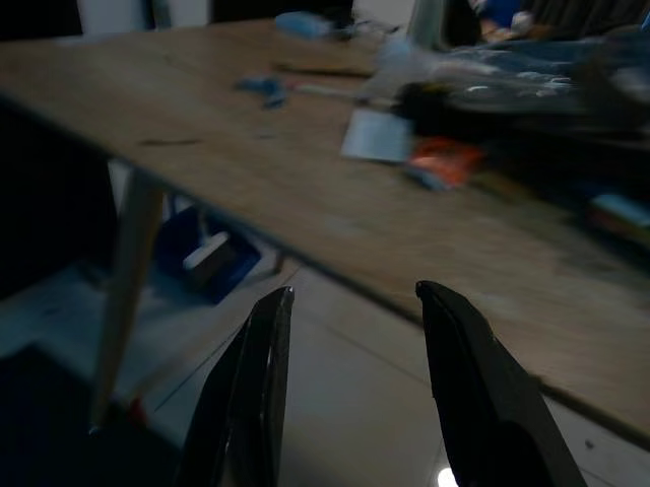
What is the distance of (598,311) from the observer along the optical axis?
259 mm

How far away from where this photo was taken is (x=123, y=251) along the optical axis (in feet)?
1.82

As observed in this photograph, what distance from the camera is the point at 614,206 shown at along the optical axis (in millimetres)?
303

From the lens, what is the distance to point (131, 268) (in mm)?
574

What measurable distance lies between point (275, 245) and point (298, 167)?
9.9 cm

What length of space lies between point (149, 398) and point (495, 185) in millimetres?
852

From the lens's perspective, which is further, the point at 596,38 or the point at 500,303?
the point at 596,38

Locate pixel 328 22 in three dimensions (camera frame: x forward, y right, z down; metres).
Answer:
(0.790, 0.006, -0.410)

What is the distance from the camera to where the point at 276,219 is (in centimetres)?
27.5

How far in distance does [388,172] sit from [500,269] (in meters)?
0.13

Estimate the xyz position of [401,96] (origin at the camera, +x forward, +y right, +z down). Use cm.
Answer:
(42.7, 7.9, -14.5)

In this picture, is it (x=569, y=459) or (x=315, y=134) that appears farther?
(x=315, y=134)

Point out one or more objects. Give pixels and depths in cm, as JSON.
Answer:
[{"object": "orange wrapper", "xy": [442, 162], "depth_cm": 36.0}]

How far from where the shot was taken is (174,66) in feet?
1.56

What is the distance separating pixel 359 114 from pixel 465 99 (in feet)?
0.34

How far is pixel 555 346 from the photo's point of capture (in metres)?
0.23

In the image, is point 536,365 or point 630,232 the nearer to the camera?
point 536,365

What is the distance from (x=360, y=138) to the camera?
38.4 cm
